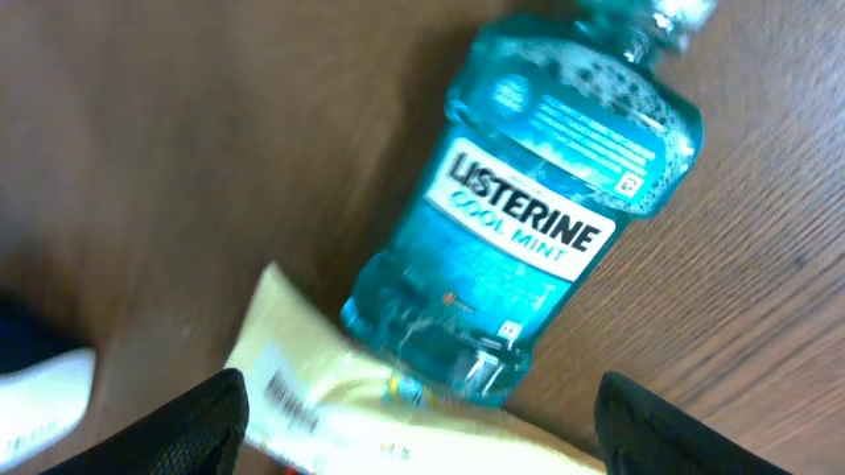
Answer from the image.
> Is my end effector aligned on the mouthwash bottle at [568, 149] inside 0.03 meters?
No.
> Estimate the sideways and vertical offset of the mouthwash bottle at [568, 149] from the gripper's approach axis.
Shift 0.043 meters right and 0.043 meters up.
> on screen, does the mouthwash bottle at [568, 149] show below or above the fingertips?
In the photo, the mouthwash bottle at [568, 149] is above the fingertips.
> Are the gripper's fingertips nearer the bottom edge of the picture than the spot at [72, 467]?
No.
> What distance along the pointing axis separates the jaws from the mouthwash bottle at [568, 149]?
Around 0.050 meters forward.
